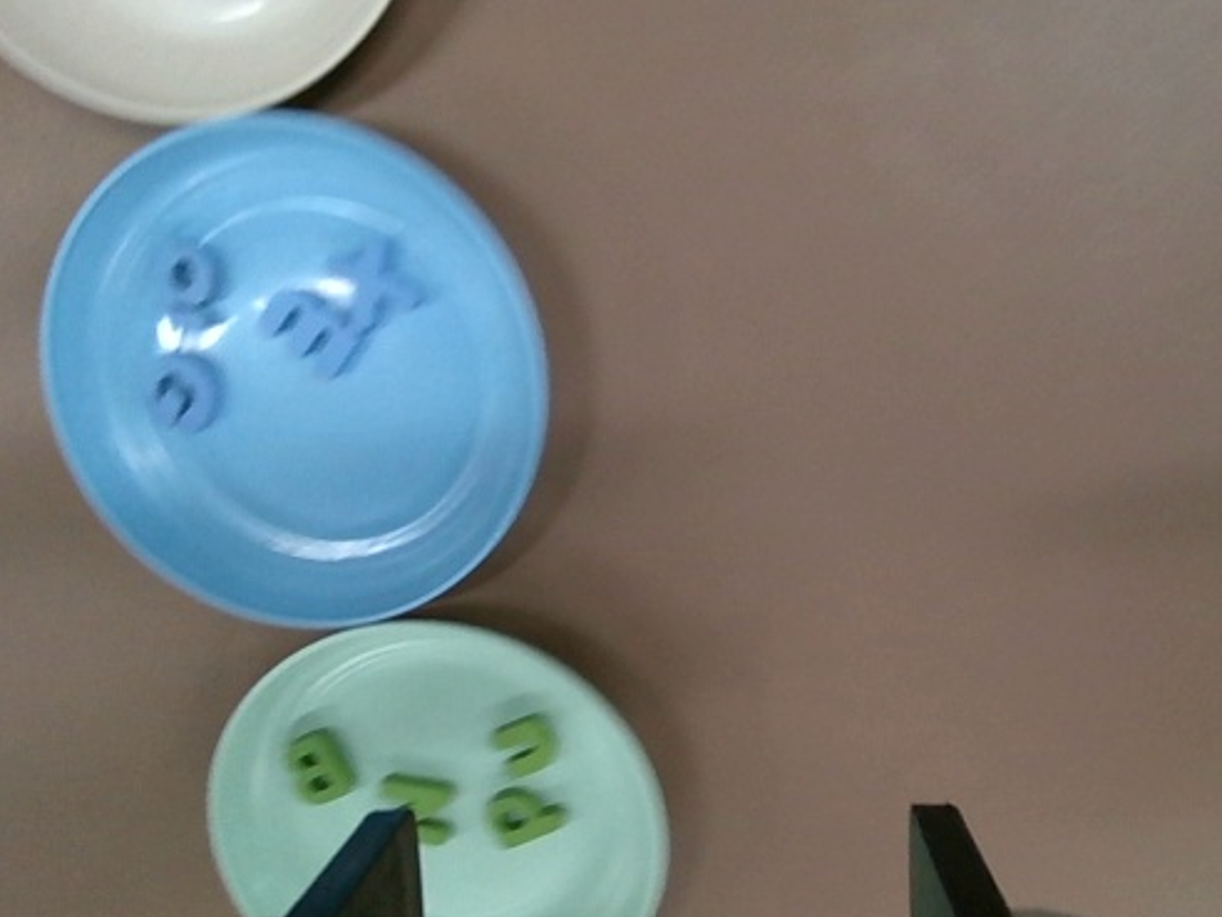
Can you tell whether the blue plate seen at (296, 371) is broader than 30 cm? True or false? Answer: False
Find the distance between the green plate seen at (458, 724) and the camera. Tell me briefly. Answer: The depth is 42.2 cm.
